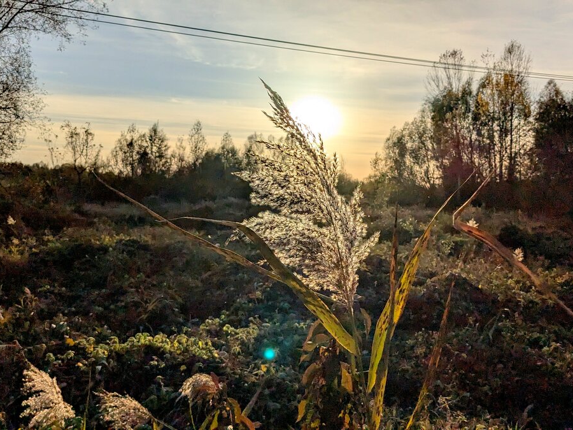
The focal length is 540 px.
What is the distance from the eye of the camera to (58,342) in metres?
4.97

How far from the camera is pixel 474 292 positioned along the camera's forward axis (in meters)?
6.87

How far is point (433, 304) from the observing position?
6435 millimetres

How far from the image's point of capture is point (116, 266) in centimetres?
771

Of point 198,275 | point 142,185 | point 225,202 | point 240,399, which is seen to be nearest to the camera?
point 240,399

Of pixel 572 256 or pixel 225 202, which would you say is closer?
pixel 572 256

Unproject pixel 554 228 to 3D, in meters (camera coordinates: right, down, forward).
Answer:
(6.99, 0.35, 13.98)

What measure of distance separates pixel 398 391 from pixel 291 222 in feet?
11.9

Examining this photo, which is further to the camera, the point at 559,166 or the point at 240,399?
the point at 559,166

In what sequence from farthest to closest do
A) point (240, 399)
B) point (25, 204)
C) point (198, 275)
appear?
point (25, 204)
point (198, 275)
point (240, 399)

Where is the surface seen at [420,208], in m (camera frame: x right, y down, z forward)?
(4.85, -0.23, 19.48)

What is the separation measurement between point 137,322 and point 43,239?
483 centimetres

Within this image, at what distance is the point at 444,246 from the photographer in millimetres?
9455

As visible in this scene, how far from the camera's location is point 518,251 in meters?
5.23

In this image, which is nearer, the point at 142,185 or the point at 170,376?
the point at 170,376

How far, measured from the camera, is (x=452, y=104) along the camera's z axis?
2887cm

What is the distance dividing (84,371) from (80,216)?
32.2 ft

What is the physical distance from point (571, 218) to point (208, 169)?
19.4 meters

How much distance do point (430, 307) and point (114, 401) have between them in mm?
5413

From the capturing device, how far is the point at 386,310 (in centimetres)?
117

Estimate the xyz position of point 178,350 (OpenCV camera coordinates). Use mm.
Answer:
(-948, 1186, 4757)

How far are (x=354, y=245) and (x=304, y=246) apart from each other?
128 millimetres

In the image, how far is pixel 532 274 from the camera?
94 cm
